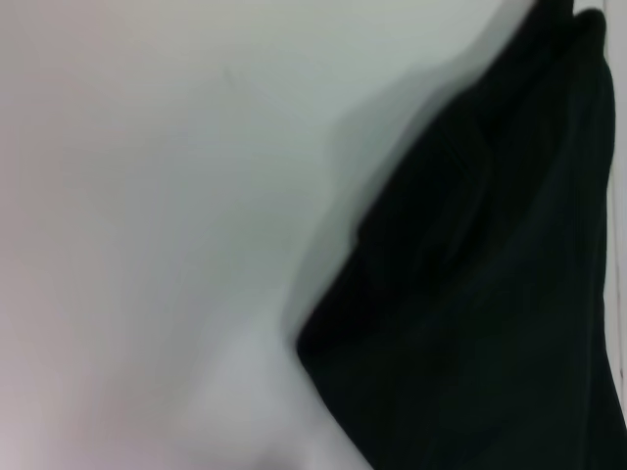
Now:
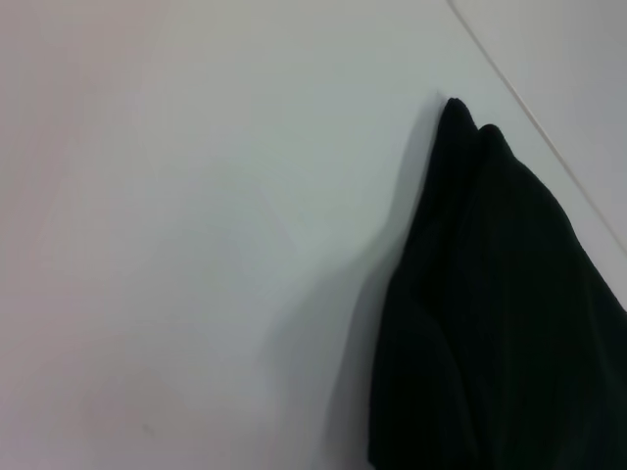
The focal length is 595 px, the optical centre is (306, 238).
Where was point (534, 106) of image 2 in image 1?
[612, 37]
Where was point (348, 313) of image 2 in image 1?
[414, 107]
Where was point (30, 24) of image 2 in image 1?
out of view
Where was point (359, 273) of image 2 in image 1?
[436, 76]
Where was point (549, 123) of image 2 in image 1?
[614, 63]
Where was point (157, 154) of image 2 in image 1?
out of view
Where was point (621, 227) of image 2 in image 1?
[619, 197]
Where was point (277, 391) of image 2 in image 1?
[336, 133]
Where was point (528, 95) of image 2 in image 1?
[612, 24]
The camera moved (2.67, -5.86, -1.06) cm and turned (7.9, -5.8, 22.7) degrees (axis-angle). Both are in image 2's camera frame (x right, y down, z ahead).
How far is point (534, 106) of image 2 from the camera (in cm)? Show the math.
In image 1: (612, 37)
Lens distortion: small
Corrected for the turn = (612, 37) rotated by (-7.9, 5.8, -22.7) degrees = (585, 3)
Parallax in y = 3 − 106 = -103 px
Pixels from centre = 3 − 238 = -235 px
Depth = (focal length × move down − pixels from centre × move ahead) / parallax = (595 × (-5.86) − (-235) × (-1.06)) / (-103) = (-3486.7 − 249.1) / (-103) = -3735.8 / (-103) = 36.3 cm
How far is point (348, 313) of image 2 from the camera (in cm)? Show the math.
In image 1: (414, 107)
Lens distortion: small
Corrected for the turn = (414, 107) rotated by (-7.9, 5.8, -22.7) degrees = (429, 145)
Parallax in y = 145 − 313 = -168 px
Pixels from centre = 145 − 238 = -93 px
Depth = (focal length × move down − pixels from centre × move ahead) / parallax = (595 × (-5.86) − (-93) × (-1.06)) / (-168) = (-3486.7 − 98.58) / (-168) = -3585.28 / (-168) = 21.3 cm
